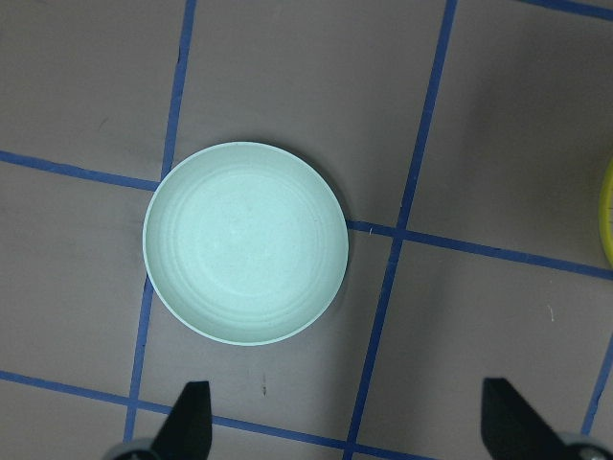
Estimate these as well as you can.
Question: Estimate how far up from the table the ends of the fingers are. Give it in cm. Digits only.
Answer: 29.5

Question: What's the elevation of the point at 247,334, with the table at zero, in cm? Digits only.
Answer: 2.1

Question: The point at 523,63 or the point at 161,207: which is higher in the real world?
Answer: point at 161,207

